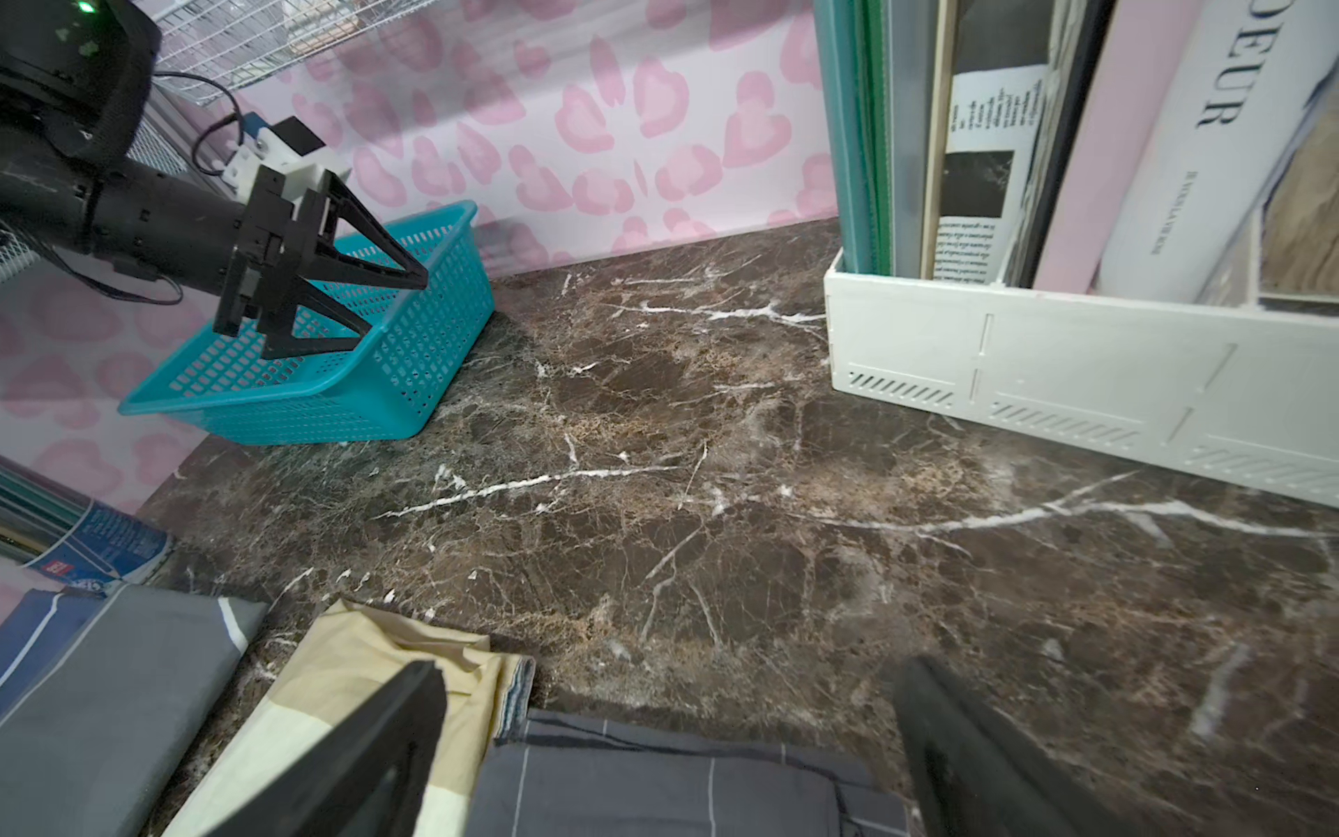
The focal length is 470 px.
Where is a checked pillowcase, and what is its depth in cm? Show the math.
Pixel: (652, 783)
Endpoints: (480, 773), (871, 773)
Span in pixels = 871 − 480 = 391 px
Physical span ≈ 19.5 cm
Distance from the camera = focal length × physical span ÷ span in pixels = 470 × 19.5 ÷ 391 = 23.4 cm
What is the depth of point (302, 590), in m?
0.390
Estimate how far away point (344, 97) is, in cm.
54.1
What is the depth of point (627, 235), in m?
0.574
